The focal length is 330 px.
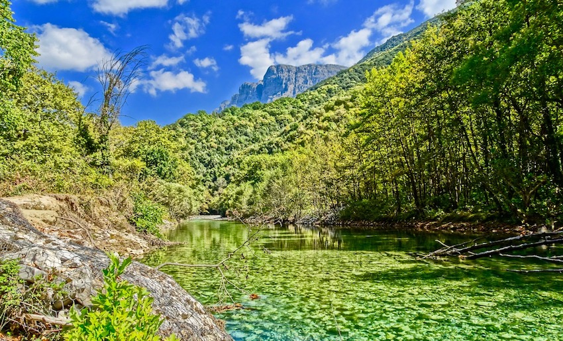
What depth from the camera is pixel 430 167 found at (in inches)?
1130

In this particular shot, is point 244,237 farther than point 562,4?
Yes

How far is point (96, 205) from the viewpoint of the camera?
1567cm

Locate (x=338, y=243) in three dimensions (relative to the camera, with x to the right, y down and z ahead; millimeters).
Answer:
(3403, 4398, 19578)

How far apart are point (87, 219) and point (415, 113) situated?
23.8 meters

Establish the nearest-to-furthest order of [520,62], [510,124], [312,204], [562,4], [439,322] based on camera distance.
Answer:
[439,322], [562,4], [520,62], [510,124], [312,204]

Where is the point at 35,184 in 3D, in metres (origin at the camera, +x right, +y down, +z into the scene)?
(-10.34, 0.57, 13.70)

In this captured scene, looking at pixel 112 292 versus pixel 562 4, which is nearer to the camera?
pixel 112 292

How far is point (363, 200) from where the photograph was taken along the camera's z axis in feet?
118

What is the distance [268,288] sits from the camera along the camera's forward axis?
8.73 metres

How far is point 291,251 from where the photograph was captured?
16953mm

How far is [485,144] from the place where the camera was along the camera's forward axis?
67.7 feet

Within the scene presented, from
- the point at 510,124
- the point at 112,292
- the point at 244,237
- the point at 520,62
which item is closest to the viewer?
the point at 112,292

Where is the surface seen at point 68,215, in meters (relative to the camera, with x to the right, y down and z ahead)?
(-7.79, 1.64, 11.92)

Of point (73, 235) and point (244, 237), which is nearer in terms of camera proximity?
point (73, 235)

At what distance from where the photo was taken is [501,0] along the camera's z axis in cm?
1605

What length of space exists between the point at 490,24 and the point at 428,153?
33.9 ft

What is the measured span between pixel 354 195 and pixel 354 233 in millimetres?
15903

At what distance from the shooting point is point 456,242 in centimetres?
1514

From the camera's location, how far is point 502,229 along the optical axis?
1723 centimetres

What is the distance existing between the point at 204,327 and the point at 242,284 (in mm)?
4565

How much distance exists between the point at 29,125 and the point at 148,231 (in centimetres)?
956

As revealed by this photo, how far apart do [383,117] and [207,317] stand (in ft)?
90.9
